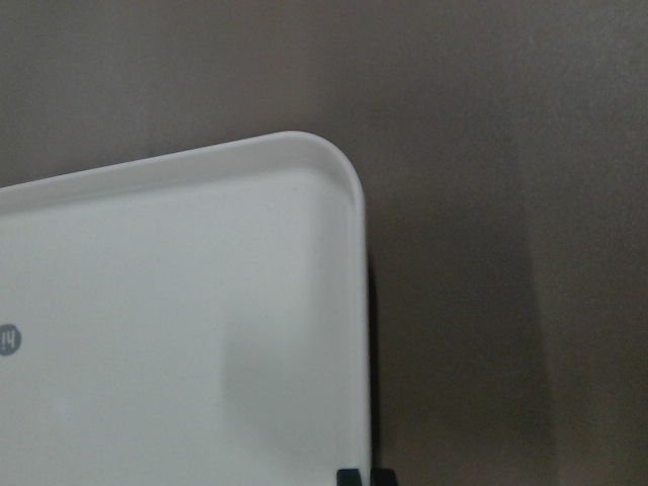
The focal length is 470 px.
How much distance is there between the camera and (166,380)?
0.211 meters

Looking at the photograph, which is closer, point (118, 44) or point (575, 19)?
point (575, 19)

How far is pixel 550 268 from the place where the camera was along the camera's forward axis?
0.172m

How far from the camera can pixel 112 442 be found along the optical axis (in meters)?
0.214

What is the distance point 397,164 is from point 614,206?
0.084m

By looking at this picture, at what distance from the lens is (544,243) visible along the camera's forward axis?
17.4cm

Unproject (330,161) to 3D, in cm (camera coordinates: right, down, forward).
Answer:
(0.2, -3.4, 19.6)

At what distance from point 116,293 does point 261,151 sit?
10.2cm

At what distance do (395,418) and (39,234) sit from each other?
0.211 m

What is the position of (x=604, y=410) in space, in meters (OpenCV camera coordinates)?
(0.094, 0.057, 0.156)

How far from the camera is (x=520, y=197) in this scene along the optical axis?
0.592 ft

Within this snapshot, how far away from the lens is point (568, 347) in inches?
6.47

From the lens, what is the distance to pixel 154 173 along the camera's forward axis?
226mm

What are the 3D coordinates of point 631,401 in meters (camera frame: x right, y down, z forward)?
(0.101, 0.053, 0.154)

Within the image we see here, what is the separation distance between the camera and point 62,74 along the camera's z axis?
34.1 centimetres

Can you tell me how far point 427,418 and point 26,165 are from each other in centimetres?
32.9

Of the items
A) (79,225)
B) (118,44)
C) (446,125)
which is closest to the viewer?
(446,125)

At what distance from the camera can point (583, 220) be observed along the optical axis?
169 millimetres

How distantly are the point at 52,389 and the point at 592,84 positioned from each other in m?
0.277

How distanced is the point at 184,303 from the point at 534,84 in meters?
0.176

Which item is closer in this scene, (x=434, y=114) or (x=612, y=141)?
(x=612, y=141)

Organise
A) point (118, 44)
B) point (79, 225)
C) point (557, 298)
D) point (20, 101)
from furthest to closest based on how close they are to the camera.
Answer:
1. point (20, 101)
2. point (118, 44)
3. point (79, 225)
4. point (557, 298)

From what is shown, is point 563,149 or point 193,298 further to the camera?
point 193,298
